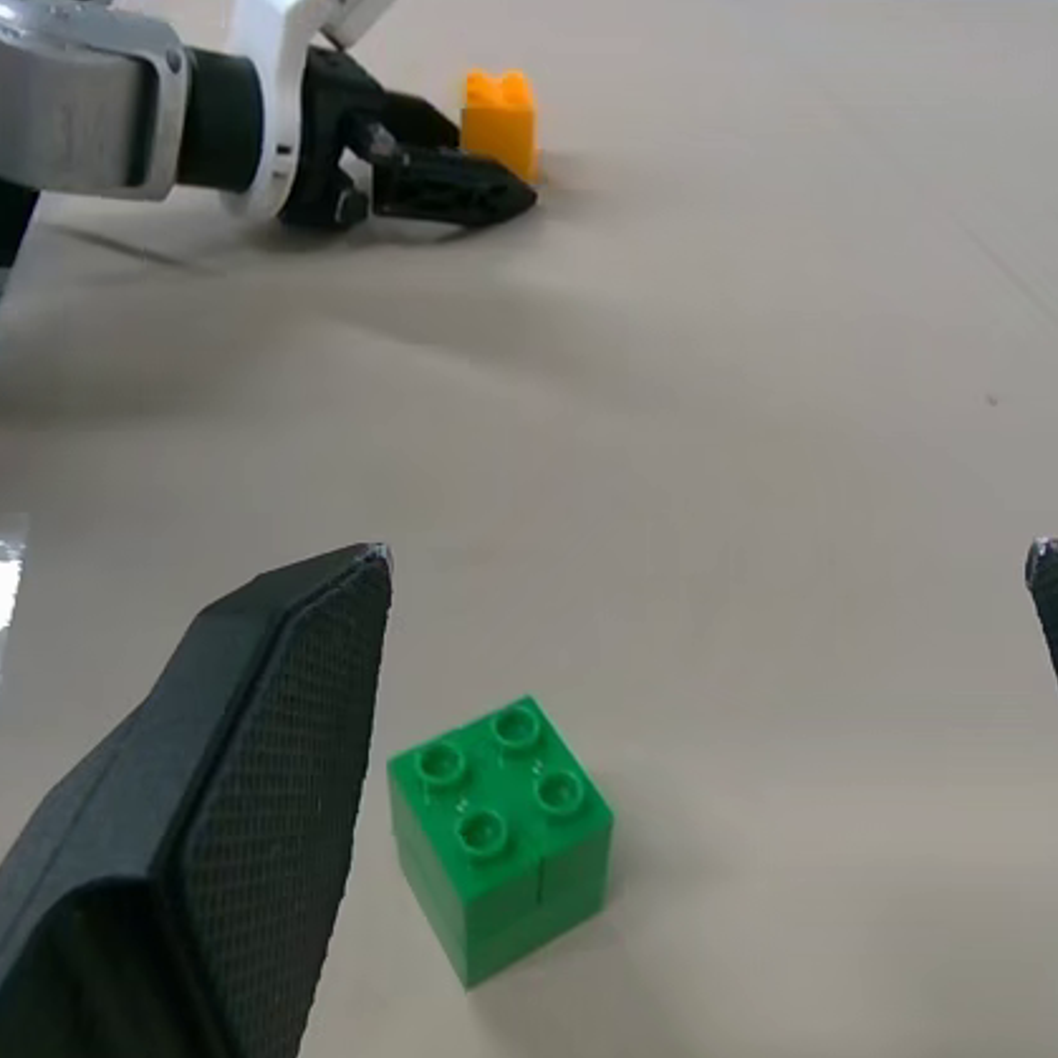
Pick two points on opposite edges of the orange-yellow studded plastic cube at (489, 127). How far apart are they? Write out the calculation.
Real size: about 2.9 cm
Edge pixels: (463, 127), (534, 127)
Size in the image = 534 - 463 = 71 px
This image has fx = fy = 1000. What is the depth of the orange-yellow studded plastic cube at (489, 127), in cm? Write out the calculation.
Depth = focal length * real size / size in the image = 1000 * 2.9 / 71 = 40.8 cm
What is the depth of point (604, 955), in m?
0.188
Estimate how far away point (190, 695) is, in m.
0.068
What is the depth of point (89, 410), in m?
0.295
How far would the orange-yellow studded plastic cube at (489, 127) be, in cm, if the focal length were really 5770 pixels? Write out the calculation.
Depth = focal length * real size / size in the image = 5770 * 2.9 / 71 = 235.7 cm
